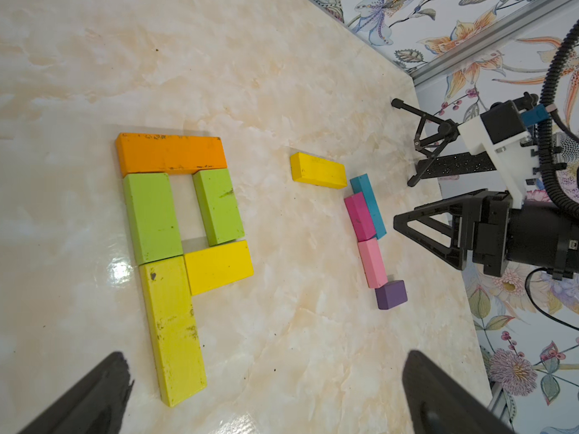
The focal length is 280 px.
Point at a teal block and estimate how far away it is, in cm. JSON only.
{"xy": [359, 182], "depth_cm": 40.3}
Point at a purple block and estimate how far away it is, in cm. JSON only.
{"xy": [390, 294], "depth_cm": 38.6}
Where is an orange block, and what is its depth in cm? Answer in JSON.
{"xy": [150, 153], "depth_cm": 21.0}
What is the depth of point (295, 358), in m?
0.273
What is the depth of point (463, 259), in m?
0.259
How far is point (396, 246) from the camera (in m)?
0.461
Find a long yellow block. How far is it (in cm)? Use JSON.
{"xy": [219, 264], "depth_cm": 22.6}
